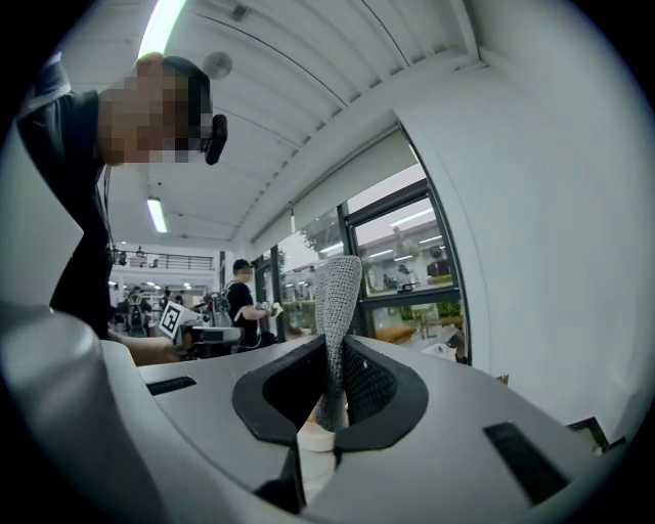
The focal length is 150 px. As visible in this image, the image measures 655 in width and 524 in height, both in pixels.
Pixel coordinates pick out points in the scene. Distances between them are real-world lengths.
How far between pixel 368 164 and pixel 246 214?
263.7 cm

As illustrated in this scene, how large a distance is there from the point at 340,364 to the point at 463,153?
1.16m

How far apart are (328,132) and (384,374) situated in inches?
75.96

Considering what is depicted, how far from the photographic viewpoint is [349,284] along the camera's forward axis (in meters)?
0.11

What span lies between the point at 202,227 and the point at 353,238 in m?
3.52

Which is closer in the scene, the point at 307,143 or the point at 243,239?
the point at 307,143

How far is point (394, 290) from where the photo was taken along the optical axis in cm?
123.9

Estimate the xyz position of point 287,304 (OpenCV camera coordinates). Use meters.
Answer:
(-0.845, 0.788, 2.622)

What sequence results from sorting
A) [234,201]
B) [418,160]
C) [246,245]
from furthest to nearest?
[246,245] → [234,201] → [418,160]

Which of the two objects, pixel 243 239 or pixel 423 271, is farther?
pixel 243 239

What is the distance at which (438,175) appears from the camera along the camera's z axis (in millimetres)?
755

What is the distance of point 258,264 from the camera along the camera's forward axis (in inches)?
127.61

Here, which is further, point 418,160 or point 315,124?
point 315,124

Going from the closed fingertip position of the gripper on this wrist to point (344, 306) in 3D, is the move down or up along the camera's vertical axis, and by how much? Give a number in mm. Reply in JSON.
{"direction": "up", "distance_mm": 21}

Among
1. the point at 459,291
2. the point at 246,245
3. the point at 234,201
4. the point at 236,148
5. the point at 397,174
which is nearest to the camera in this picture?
the point at 459,291

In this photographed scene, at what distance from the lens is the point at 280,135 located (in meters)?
1.43

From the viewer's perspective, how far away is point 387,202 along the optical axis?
1259mm

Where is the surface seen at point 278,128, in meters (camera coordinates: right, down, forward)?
(-0.611, -1.449, 1.332)

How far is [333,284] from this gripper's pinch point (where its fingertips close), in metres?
0.04

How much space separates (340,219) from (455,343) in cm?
154.0

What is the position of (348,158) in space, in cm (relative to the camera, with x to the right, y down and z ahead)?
(15.0, -110.5, 148.4)

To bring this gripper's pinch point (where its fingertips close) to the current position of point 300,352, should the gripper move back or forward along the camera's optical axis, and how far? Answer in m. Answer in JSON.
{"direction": "back", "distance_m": 0.030}

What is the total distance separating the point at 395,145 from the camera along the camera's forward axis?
1147 millimetres

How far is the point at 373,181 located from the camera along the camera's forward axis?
4.277 feet

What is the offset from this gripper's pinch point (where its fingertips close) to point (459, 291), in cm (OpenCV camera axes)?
(84.8, 15.6, 76.0)

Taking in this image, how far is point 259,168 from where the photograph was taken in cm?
183.5

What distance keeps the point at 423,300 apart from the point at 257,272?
10.712ft
